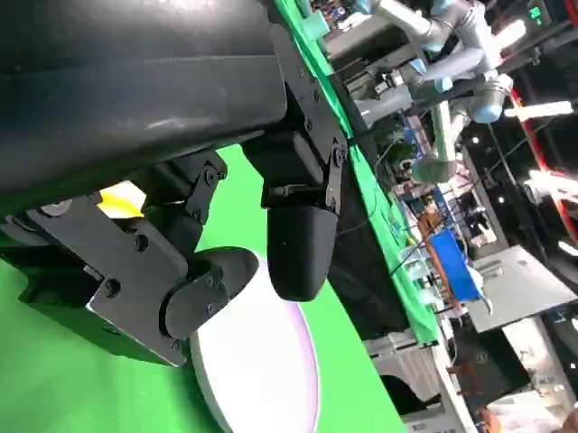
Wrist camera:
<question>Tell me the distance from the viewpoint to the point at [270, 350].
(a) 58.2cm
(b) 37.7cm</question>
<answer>b</answer>
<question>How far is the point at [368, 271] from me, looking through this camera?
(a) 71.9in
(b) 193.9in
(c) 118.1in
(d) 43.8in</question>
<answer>d</answer>
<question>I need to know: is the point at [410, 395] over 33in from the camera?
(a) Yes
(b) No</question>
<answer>a</answer>
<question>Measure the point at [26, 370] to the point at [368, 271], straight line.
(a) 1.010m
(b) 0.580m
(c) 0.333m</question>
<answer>a</answer>
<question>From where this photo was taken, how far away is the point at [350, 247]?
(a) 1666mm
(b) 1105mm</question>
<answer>b</answer>
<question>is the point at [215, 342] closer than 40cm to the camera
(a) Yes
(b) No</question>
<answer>a</answer>
